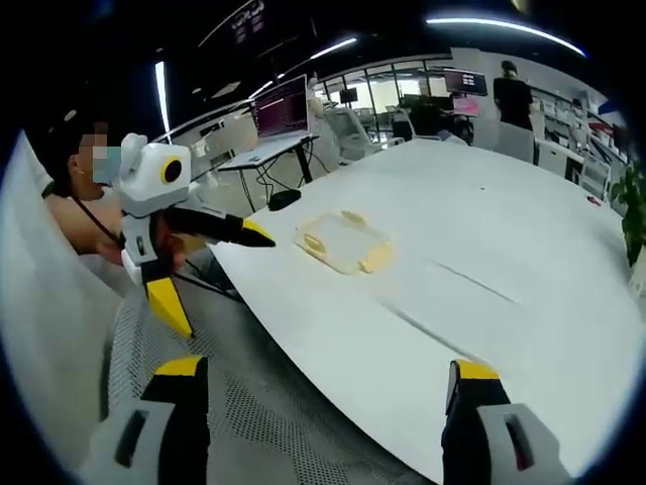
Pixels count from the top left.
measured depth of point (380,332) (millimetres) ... 233
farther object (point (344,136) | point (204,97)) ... point (204,97)
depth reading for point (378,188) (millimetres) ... 531
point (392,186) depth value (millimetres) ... 521
